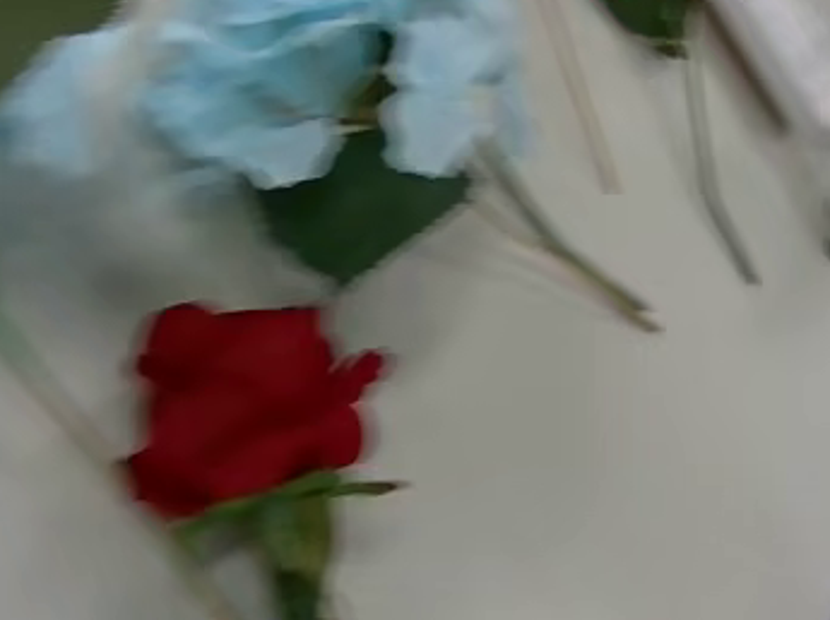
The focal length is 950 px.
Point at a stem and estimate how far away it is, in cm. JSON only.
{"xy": [641, 313], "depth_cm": 54.0}
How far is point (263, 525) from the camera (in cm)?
30.9
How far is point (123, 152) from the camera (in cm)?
36.3
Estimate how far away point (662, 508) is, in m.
0.488
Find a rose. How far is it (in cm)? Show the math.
Location: (220, 402)
Edge pixels: (147, 409), (359, 418)
Apparent span = √((359 - 147)² + (418 - 409)²) = 212 px
Real span ≈ 6.5 cm
Distance = focal length × real span / apparent span = 950 × 6.5 / 212 = 29.1 cm
